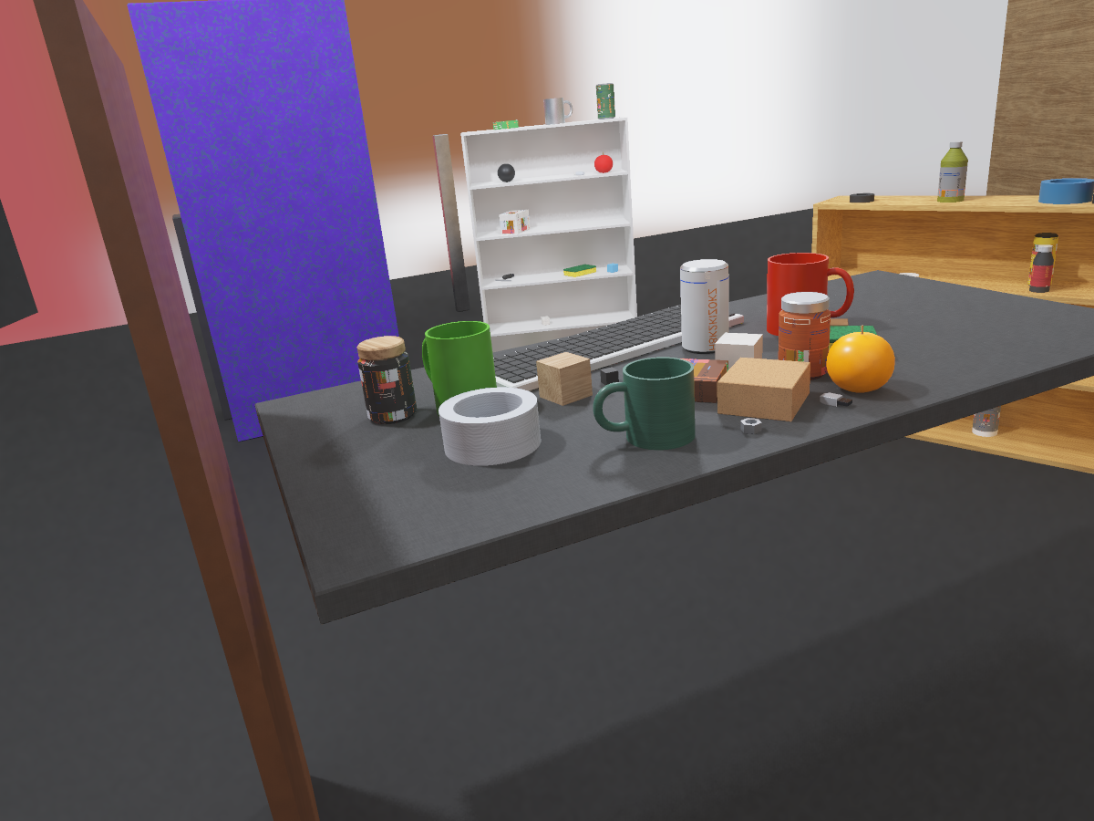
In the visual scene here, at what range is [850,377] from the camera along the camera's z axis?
2.876ft

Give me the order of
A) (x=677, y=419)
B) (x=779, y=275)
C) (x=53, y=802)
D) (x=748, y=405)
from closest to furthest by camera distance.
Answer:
(x=677, y=419) < (x=748, y=405) < (x=779, y=275) < (x=53, y=802)

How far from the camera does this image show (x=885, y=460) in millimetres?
2171

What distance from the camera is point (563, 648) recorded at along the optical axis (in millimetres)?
1539

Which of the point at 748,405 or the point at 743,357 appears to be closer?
the point at 748,405

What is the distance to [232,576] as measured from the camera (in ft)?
1.866

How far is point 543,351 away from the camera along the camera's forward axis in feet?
3.647

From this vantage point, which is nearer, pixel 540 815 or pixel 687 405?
pixel 687 405

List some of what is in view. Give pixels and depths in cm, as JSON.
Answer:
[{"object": "nut", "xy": [750, 426], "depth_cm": 81.9}, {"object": "mug", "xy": [459, 358], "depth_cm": 90.7}]

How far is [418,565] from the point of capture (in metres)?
0.643

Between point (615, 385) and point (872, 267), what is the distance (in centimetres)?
188.0

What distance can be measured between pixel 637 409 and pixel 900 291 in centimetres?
74.8

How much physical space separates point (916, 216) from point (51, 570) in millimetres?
2568

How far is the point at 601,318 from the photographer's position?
10.220ft

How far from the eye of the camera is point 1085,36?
436.8 centimetres

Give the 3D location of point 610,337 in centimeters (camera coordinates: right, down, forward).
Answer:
(9.4, -10.9, 115.2)

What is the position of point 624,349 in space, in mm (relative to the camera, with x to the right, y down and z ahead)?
(109, -86, 1096)

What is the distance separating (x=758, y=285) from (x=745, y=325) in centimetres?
320.7
